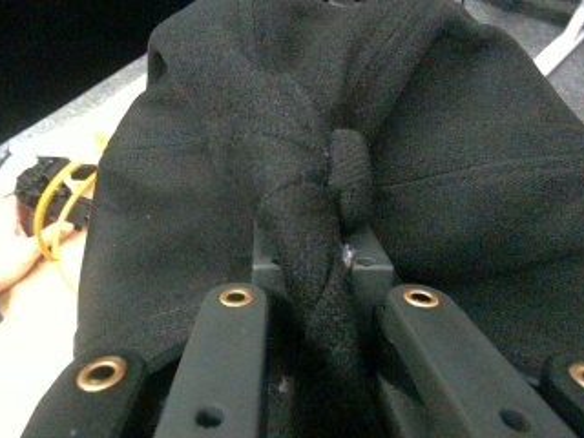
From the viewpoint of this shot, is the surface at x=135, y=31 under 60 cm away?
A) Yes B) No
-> B) No
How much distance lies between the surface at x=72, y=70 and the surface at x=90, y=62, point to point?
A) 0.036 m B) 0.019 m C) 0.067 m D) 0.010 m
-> C) 0.067 m
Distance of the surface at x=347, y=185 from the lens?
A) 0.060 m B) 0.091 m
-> B) 0.091 m
